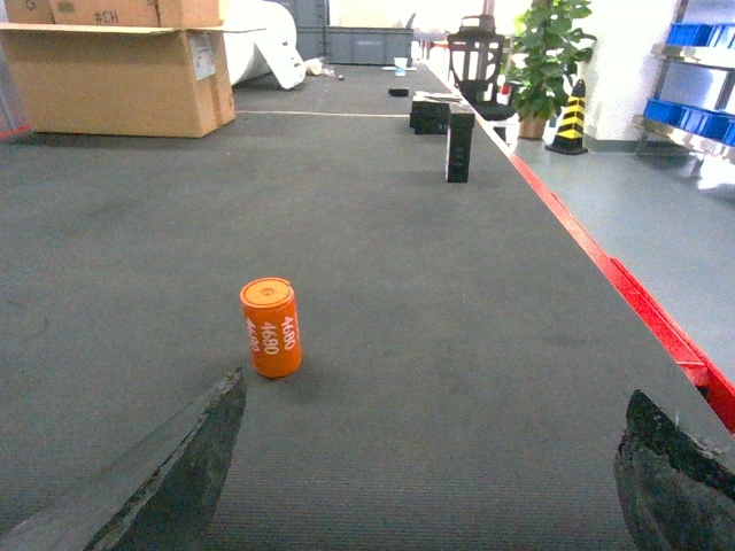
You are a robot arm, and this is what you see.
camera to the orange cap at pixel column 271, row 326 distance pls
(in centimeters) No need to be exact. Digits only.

39

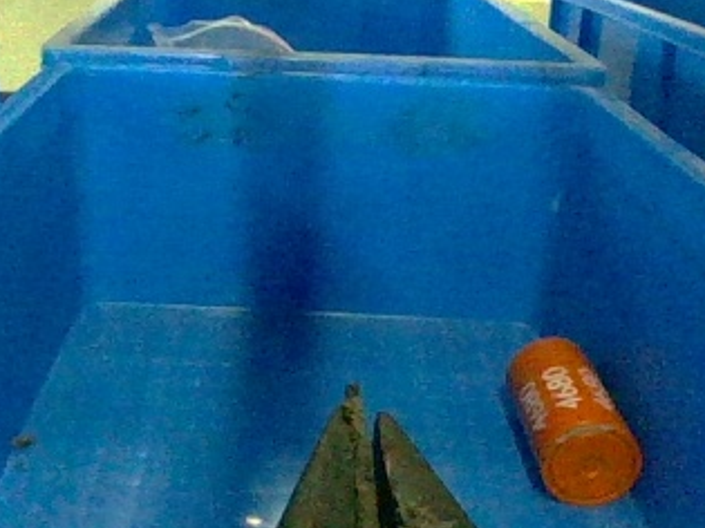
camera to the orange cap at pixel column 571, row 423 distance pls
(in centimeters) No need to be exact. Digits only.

40

